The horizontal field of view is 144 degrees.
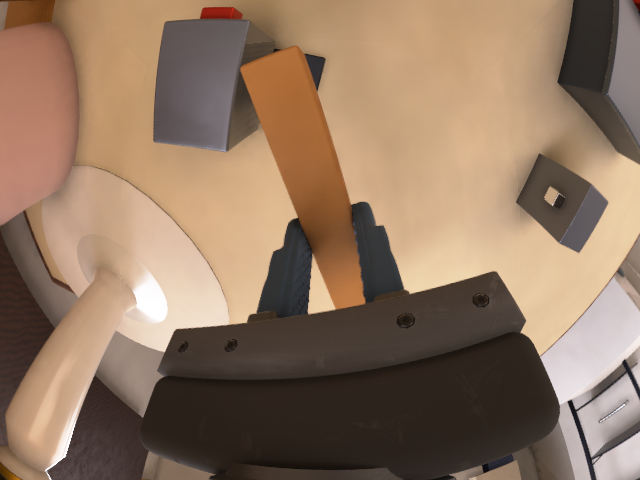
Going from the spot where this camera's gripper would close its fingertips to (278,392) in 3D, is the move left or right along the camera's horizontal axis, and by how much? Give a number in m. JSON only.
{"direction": "left", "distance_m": 0.017}

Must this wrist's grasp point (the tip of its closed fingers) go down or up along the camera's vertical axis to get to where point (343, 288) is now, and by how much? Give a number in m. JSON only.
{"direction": "down", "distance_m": 0.041}

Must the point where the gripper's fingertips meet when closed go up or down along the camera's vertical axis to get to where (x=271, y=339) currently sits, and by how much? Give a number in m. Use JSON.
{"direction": "down", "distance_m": 0.038}

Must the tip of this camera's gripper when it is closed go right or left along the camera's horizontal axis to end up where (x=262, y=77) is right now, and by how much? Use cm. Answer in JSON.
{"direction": "left", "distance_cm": 3.2}

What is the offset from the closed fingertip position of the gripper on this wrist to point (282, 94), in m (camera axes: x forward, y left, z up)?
(-0.056, 0.023, 0.054)

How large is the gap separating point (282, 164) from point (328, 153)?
0.89 inches

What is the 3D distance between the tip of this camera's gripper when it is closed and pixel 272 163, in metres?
0.117

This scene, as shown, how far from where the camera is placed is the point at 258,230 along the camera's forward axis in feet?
0.923

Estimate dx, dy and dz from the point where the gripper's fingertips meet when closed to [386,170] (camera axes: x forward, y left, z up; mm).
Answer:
(83, -58, 58)

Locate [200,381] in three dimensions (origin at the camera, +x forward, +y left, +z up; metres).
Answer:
(0.060, 0.034, -0.041)

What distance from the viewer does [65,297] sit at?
1.665ft

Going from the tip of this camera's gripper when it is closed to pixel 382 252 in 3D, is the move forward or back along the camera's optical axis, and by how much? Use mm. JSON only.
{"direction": "back", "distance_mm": 51}

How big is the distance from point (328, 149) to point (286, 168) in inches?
0.87

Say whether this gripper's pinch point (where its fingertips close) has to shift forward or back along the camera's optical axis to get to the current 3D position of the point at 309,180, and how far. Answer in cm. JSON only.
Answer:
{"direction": "back", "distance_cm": 3.2}

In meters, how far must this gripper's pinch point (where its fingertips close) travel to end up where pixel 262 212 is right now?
0.135

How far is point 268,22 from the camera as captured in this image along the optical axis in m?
0.160

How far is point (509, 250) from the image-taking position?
0.942 feet

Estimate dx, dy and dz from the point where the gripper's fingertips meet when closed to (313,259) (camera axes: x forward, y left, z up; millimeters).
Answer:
(148, 15, -33)

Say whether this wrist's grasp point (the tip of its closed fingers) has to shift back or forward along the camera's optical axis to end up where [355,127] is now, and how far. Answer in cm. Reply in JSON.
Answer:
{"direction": "forward", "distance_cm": 6.1}

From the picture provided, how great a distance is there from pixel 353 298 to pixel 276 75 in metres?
0.140
